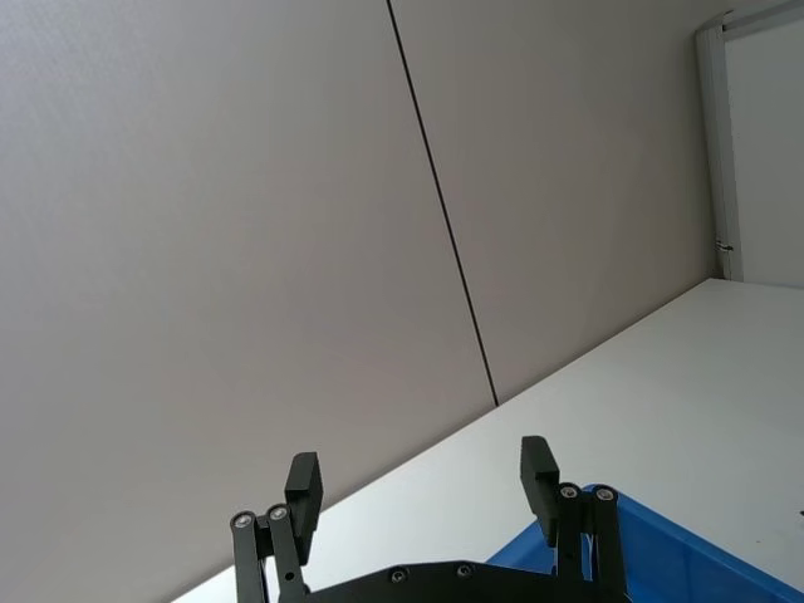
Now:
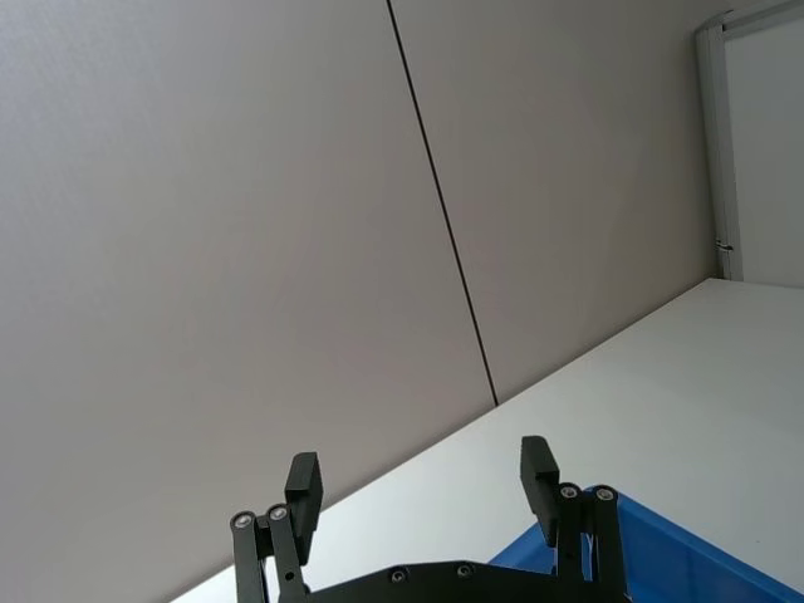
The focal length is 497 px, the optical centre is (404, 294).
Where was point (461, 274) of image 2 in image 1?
[461, 274]
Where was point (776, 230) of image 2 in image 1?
[777, 230]
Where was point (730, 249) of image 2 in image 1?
[730, 249]
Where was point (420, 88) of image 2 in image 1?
[420, 88]
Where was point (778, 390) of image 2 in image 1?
[778, 390]
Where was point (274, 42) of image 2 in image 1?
[274, 42]
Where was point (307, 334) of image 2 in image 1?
[307, 334]
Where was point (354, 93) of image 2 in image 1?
[355, 93]
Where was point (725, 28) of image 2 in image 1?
[725, 28]
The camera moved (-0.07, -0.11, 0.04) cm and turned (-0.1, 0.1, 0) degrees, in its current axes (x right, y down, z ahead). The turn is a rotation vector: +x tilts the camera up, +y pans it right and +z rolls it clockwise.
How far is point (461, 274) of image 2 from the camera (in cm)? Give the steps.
In image 1: (461, 274)
Lens distortion: small
With the camera's turn undone = (461, 274) rotated by (0.1, -0.1, 0) degrees = (460, 273)
Parallax in x = 460 - 461 = -1 px, too small to triangulate
Depth by eye ≈ 56.4 cm
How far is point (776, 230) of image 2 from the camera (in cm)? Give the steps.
In image 1: (777, 230)
Lens distortion: small
With the camera's turn undone = (777, 230) rotated by (0.1, -0.1, 0) degrees = (776, 229)
Parallax in y = 229 - 230 = -1 px, too small to triangulate
Depth by eye ≈ 65.1 cm
